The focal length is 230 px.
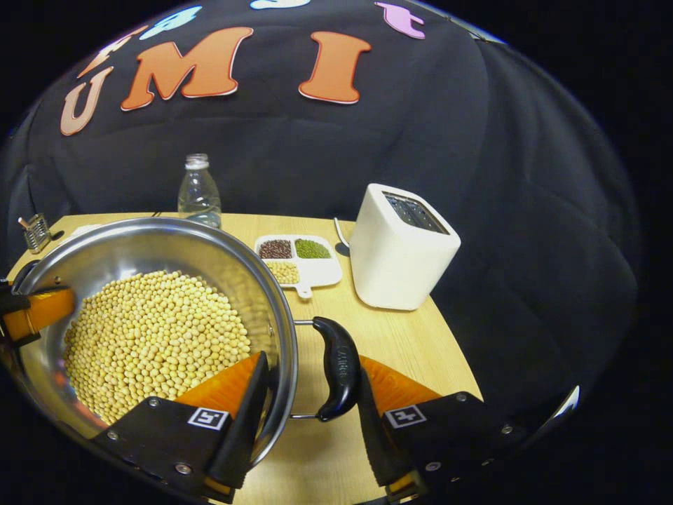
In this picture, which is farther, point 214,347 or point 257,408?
point 214,347

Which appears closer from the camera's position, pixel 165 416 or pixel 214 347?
pixel 165 416

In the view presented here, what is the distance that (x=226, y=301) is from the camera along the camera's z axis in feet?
0.665

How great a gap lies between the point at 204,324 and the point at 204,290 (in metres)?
0.045

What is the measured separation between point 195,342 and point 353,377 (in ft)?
0.463

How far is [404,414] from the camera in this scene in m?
0.065

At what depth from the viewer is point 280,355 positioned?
116mm

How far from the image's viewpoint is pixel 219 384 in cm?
8.7

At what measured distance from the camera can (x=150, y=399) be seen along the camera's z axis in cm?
5.2

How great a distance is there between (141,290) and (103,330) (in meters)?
0.071

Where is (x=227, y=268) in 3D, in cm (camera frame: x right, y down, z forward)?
(-9.9, 1.6, 19.4)

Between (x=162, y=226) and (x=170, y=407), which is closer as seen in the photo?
(x=170, y=407)

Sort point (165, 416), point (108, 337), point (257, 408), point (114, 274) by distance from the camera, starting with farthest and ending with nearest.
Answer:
point (114, 274)
point (108, 337)
point (257, 408)
point (165, 416)

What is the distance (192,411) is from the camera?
5.5cm

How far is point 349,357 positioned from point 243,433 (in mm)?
79

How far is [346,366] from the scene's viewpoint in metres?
0.117

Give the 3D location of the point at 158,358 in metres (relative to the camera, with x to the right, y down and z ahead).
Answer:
(-0.145, 0.098, 0.130)

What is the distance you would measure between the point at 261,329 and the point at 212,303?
2.82 inches

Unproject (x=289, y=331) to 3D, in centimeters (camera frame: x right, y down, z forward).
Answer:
(-2.7, 5.3, 12.8)

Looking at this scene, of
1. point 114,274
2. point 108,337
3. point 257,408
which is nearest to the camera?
point 257,408

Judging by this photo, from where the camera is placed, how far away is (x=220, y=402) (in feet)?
0.235

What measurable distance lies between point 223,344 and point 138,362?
85 mm

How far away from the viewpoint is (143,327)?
147 millimetres
